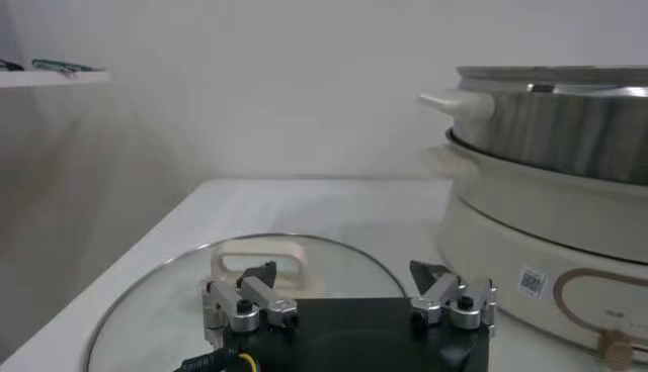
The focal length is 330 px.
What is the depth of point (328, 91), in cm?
62.9
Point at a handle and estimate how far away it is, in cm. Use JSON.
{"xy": [469, 106], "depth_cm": 28.4}
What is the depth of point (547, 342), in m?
0.281
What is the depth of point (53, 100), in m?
0.645
